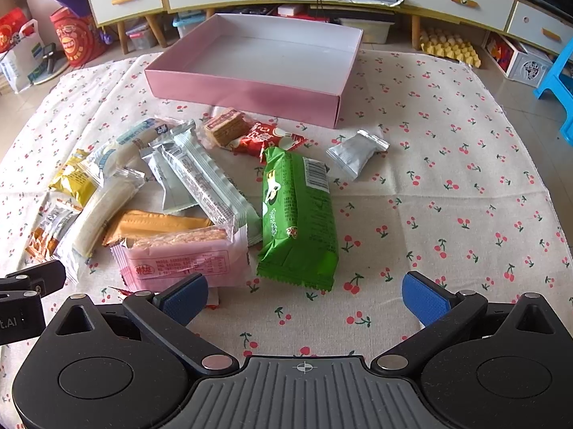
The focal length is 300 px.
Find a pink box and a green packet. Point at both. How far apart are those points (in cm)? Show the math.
Pink box: at (245, 86), depth ≈ 30.6 cm
Green packet: at (300, 216), depth ≈ 20.0 cm
Difference across the image ≈ 15.0 cm
Depth difference = 30.6 - 20.0 = 10.6 cm
Total distance = √(difference across the image² + depth difference²) = √(15.0² + 10.6²) = 18.4 cm
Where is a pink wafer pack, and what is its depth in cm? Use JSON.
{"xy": [183, 256], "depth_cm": 18.5}
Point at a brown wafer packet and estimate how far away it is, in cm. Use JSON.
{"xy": [224, 124], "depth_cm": 28.1}
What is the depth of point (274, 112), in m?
0.327
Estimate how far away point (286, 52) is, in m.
0.418
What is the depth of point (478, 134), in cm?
32.4
